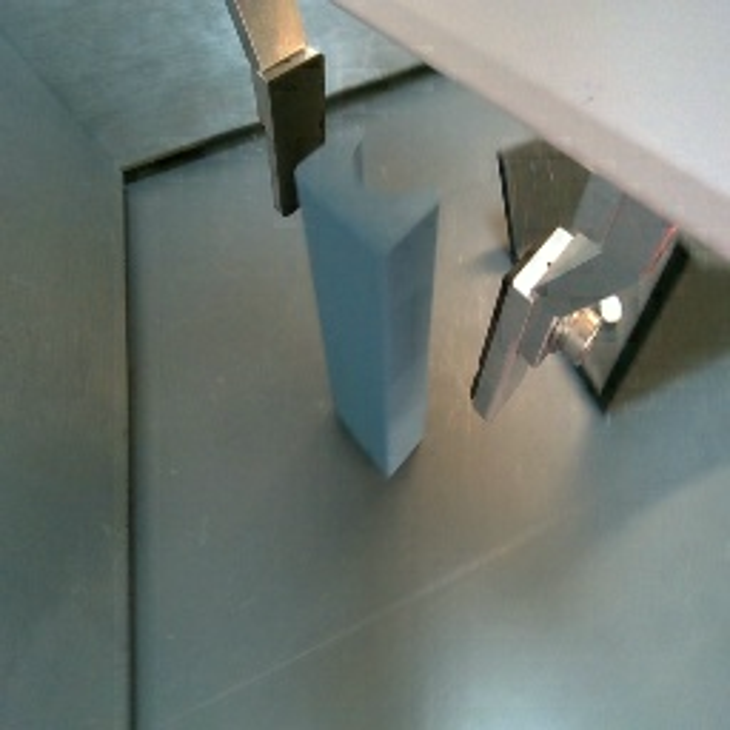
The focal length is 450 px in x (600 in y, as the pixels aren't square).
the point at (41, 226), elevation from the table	1.6 inches
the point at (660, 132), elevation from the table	5.6 inches
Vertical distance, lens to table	7.1 inches
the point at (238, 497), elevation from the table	0.0 inches
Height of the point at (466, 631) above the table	0.0 inches
